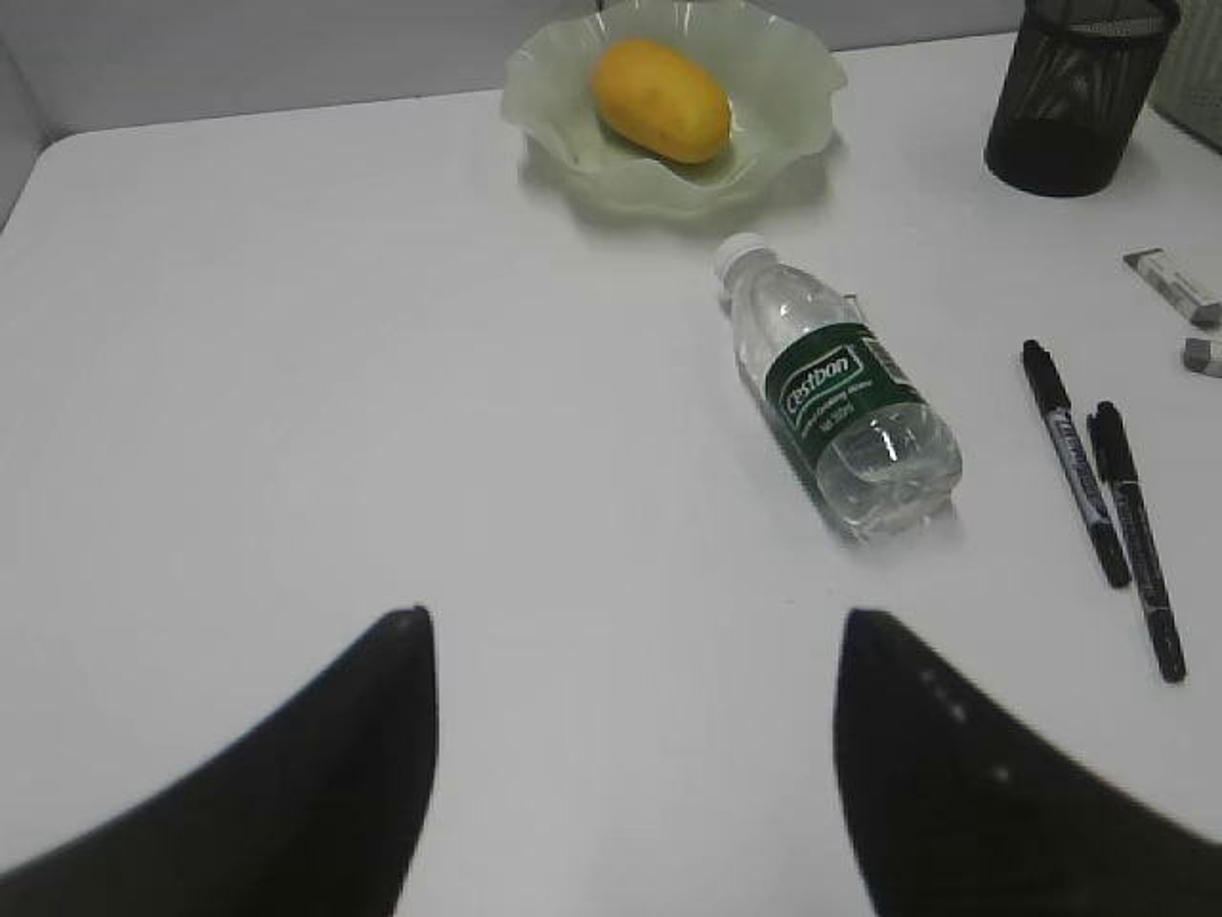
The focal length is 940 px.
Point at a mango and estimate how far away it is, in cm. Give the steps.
Position in the image: (659, 100)
Edge pixels: (598, 63), (725, 139)
Apparent size = sqrt((725 - 598)^2 + (139 - 63)^2) = 148 px
True size ≈ 9.6 cm
Depth = focal length * true size / apparent size = 940 * 9.6 / 148 = 61.0 cm
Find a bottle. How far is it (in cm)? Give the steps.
Position in the image: (884, 459)
Edge pixels: (773, 410), (879, 346)
Apparent size = sqrt((879 - 773)^2 + (410 - 346)^2) = 124 px
True size ≈ 5.4 cm
Depth = focal length * true size / apparent size = 940 * 5.4 / 124 = 40.9 cm
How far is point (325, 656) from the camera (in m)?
0.39
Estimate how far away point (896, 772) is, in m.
0.10
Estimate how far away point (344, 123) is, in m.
0.66
